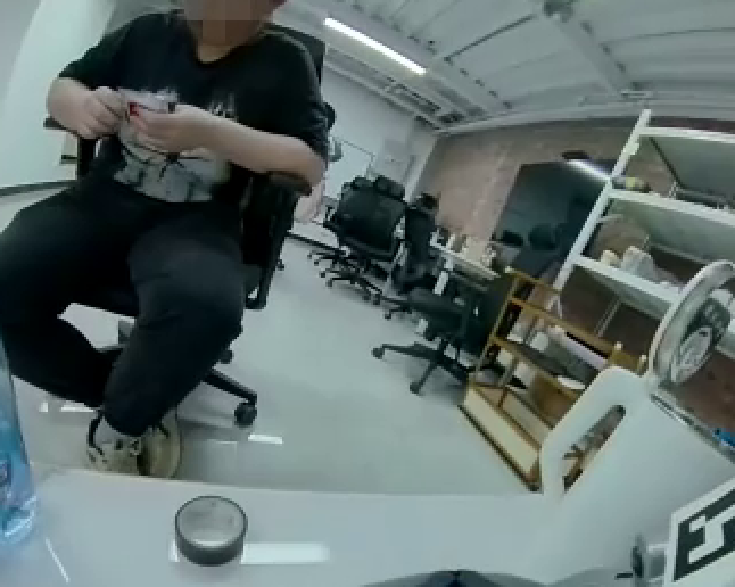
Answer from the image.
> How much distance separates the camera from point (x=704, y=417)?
It's about 47.5 in away.
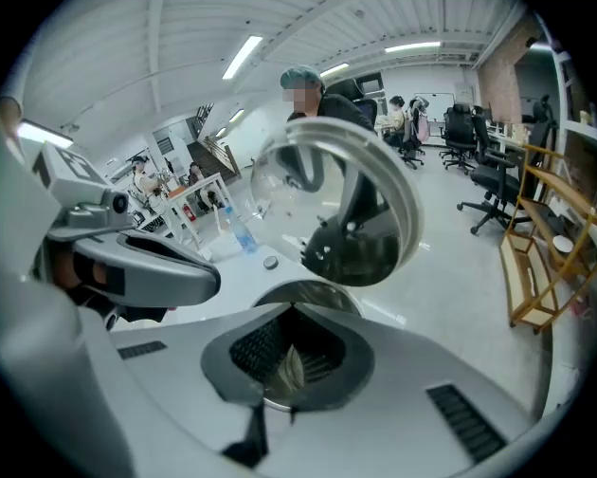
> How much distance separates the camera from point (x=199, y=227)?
It's about 102.6 in away.
